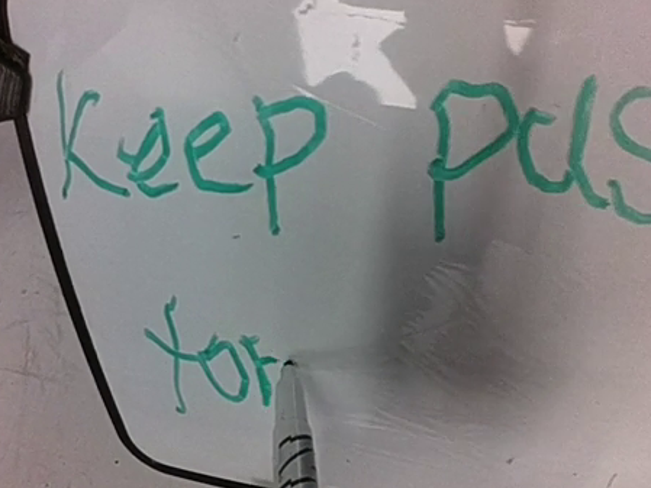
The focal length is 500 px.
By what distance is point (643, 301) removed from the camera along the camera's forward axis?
0.376ft

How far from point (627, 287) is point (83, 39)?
0.523ft

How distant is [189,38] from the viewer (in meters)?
0.11

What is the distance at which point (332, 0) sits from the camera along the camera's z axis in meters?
0.10

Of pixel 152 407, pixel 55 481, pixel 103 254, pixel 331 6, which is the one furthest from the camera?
pixel 55 481

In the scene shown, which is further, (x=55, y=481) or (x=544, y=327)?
(x=55, y=481)

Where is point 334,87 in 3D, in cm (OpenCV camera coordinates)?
(0.2, -3.6, 11.2)

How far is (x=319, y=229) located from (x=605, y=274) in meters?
0.07

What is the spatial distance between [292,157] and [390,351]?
6.1 cm

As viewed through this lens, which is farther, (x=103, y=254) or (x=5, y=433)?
(x=5, y=433)

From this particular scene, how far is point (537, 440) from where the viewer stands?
0.14 meters

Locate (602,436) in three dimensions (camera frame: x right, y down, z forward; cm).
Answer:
(9.0, 6.0, 13.6)

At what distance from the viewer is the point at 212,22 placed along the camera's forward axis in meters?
0.11

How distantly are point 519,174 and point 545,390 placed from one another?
0.07 metres

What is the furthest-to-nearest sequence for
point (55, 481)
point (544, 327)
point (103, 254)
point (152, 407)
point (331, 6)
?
point (55, 481)
point (152, 407)
point (103, 254)
point (544, 327)
point (331, 6)

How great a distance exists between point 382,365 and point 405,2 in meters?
0.10

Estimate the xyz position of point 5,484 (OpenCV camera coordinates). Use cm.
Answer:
(-18.4, 13.7, 22.3)

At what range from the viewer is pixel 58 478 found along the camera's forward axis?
222 millimetres

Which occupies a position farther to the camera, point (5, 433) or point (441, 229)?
point (5, 433)

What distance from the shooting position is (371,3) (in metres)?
0.10

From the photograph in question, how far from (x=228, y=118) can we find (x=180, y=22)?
28mm

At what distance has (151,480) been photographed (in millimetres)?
217

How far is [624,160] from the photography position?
0.10 meters
